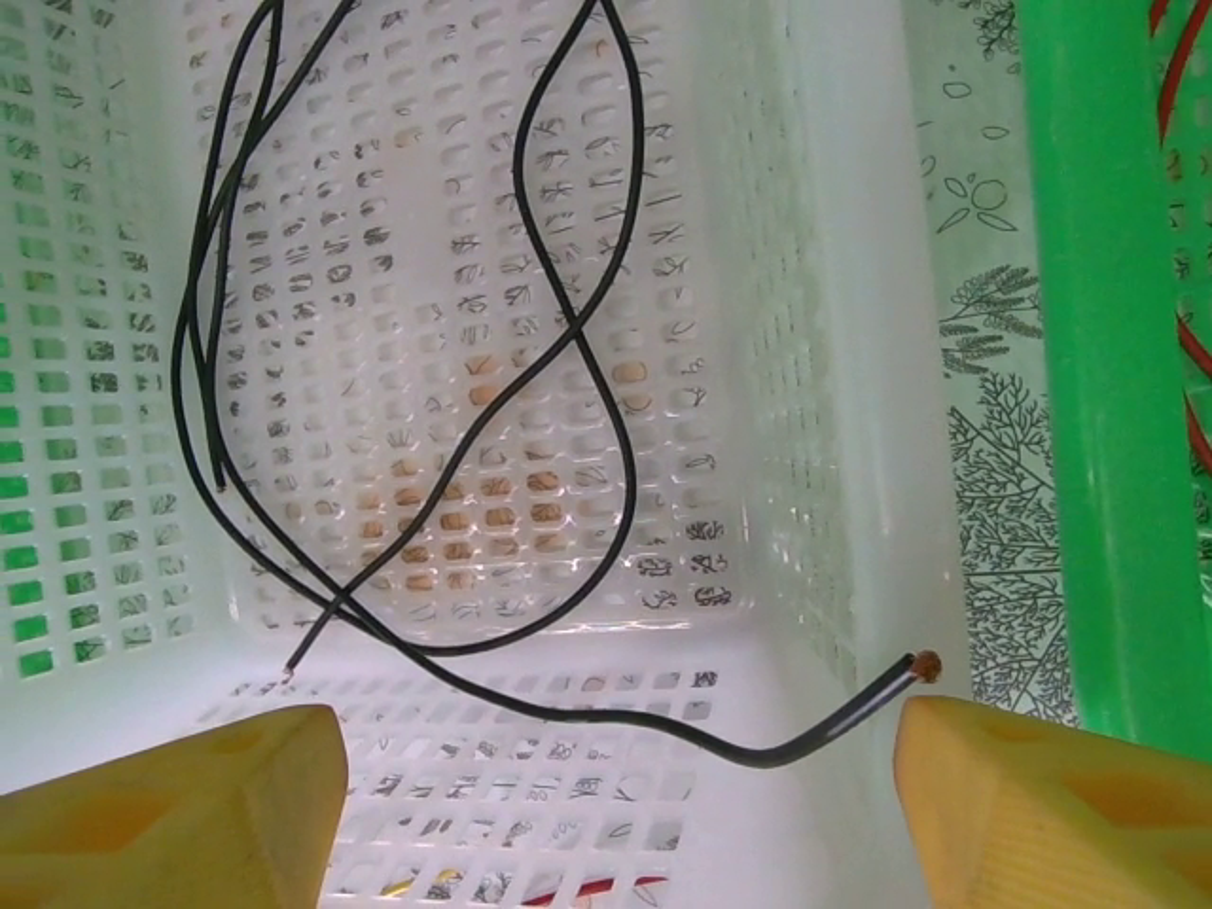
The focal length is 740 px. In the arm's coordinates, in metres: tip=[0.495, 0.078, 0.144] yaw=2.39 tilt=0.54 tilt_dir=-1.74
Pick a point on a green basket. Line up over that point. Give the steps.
Green basket: pixel (1122, 266)
Going straight down, the gripper lands at: (747, 583)
Error right in the picture: about 0.065 m
Error up in the picture: about 0.061 m
Picture right, in the arm's axes = (cos(yaw), sin(yaw)) = (cos(2.39), sin(2.39)) = (-0.731, 0.683)
Picture up, in the arm's axes = (-sin(yaw), cos(yaw)) = (-0.683, -0.731)
Move = error right * picture right + error up * picture up = 0.065 * (-0.731, 0.683) + 0.061 * (-0.683, -0.731) = (-0.089, 0.000) m
New position = tip + move = (0.495, 0.078) + (-0.089, 0.000) = (0.406, 0.078) m
Distance to move = sqrt((-0.089)^2 + 0.000^2) = 0.089 m
Lined up before moving (within 0.02 m)? 0.089 >= 0.02, so no
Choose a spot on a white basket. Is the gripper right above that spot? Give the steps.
White basket: pixel (764, 336)
Going straight down, the gripper lands at: (747, 583)
Error right in the picture: about 0.009 m
Error up in the picture: about 0.065 m
Picture right, in the arm's axes = (cos(yaw), sin(yaw)) = (cos(2.39), sin(2.39)) = (-0.731, 0.683)
Picture up, in the arm's axes = (-sin(yaw), cos(yaw)) = (-0.683, -0.731)
Move = error right * picture right + error up * picture up = 0.009 * (-0.731, 0.683) + 0.065 * (-0.683, -0.731) = (-0.051, -0.041) m
New position = tip + move = (0.495, 0.078) + (-0.051, -0.041) = (0.444, 0.037) m
Distance to move = sqrt((-0.051)^2 + (-0.041)^2) = 0.065 m
Lined up (within 0.02 m)? 0.065 >= 0.02, so no
